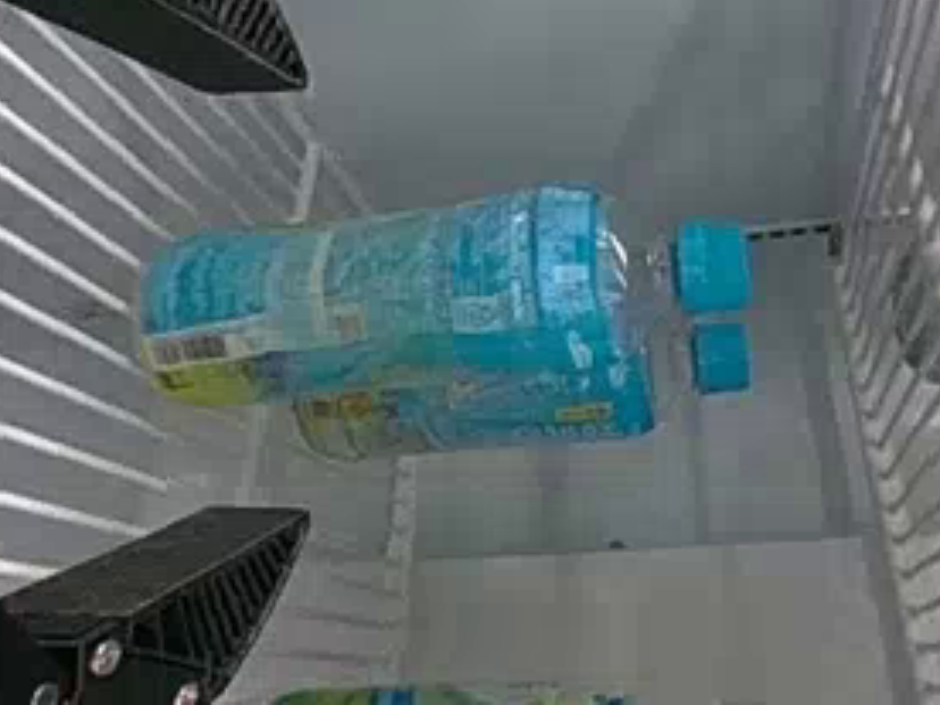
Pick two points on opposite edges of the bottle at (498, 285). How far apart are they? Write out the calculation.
Physical span ~ 19.9 cm
Edges: (140, 321), (744, 261)
Span in pixels = sqrt((744 - 140)**2 + (321 - 261)**2) = 607 px
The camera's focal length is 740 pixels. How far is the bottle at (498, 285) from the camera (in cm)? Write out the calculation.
Depth = focal length * physical span / span in pixels = 740 * 19.9 / 607 = 24.3 cm
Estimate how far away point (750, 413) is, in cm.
47.2
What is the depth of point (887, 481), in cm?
39.8
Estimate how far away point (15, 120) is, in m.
0.212
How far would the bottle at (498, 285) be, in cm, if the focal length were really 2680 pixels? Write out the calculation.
Depth = focal length * physical span / span in pixels = 2680 * 19.9 / 607 = 87.9 cm
